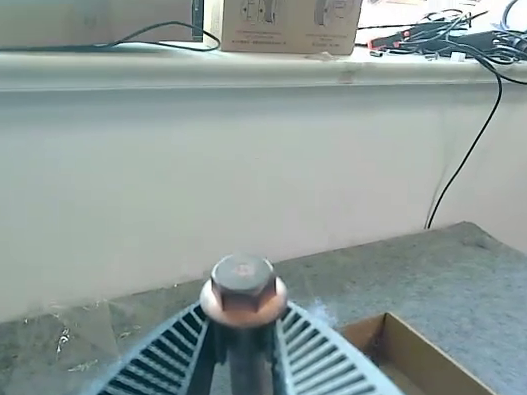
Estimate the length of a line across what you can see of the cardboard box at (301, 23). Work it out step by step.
Physical size ≈ 18.2 cm
Opposite edges: (204, 23), (357, 23)
Size in the image = 357 - 204 = 153 px
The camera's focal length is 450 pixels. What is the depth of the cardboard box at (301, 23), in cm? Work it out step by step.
Depth = focal length × physical size / size in the image = 450 × 18.2 / 153 = 53.5 cm
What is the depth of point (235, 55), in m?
0.478
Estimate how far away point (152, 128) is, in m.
0.469
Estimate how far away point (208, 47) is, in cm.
50.3
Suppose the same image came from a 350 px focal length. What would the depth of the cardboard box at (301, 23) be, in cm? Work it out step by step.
Depth = focal length × physical size / size in the image = 350 × 18.2 / 153 = 41.6 cm
